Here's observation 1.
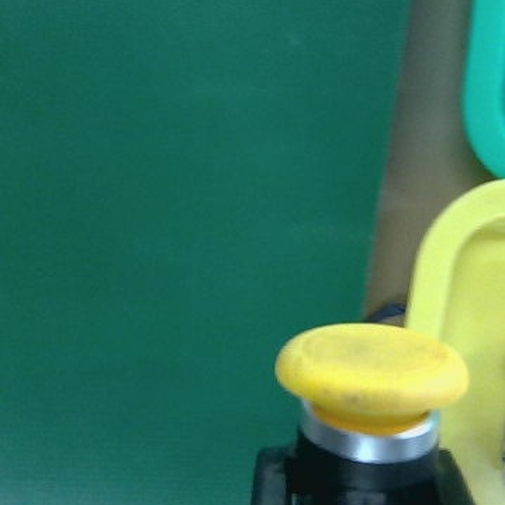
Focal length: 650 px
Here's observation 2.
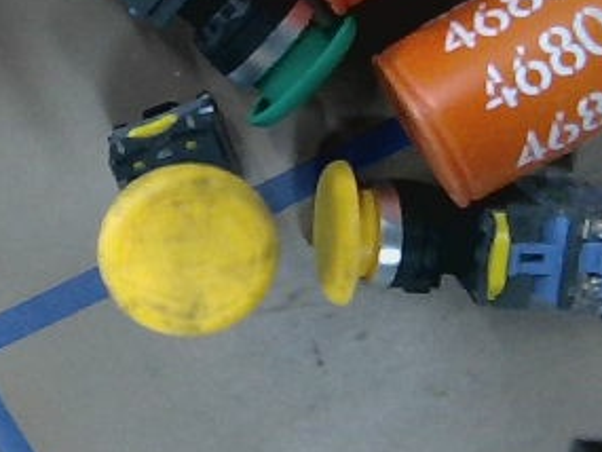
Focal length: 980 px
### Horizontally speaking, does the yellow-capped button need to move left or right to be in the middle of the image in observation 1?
Left

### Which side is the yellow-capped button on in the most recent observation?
Left

